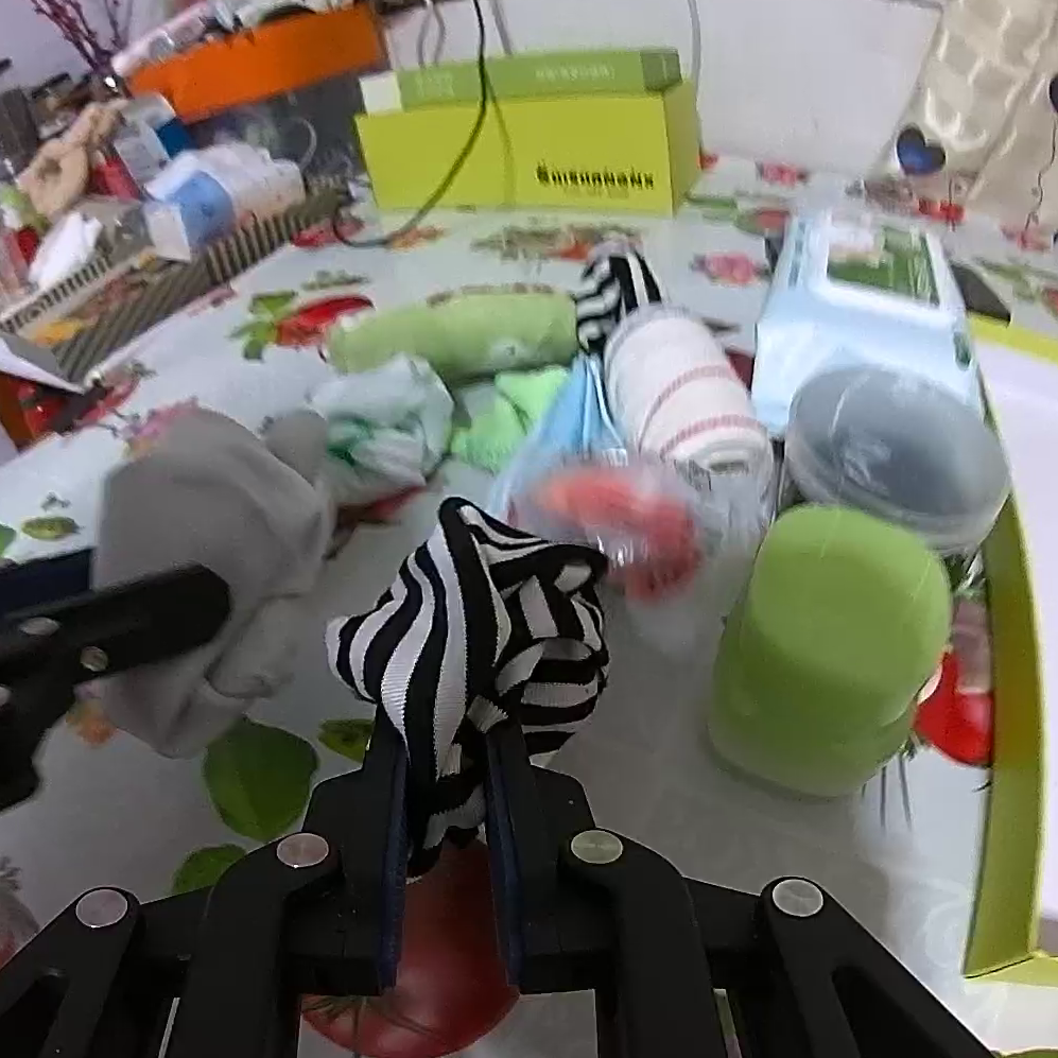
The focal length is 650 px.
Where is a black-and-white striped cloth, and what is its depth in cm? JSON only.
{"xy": [489, 624], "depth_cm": 11.1}
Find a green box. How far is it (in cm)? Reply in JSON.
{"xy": [584, 150], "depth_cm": 41.3}
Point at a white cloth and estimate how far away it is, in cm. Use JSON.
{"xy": [212, 499], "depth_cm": 15.0}
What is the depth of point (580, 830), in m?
0.083
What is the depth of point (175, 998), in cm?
6.4
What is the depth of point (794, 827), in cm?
14.1
